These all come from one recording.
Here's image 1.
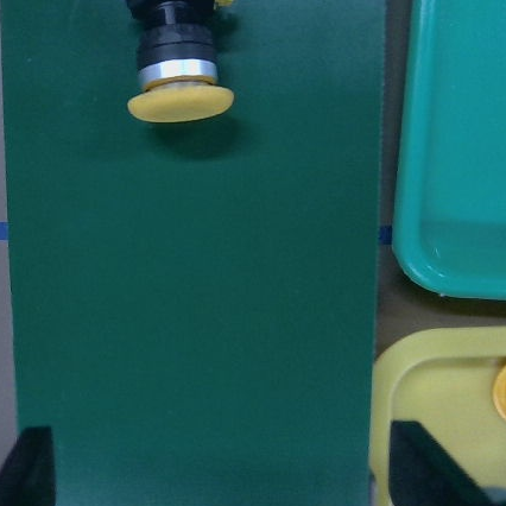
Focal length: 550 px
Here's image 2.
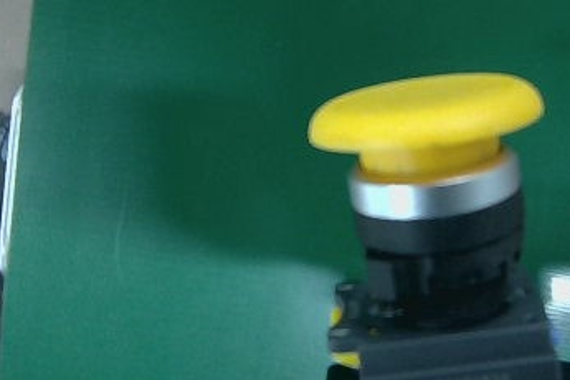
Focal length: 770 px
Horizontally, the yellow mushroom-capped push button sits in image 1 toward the left.
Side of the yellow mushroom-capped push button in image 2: right.
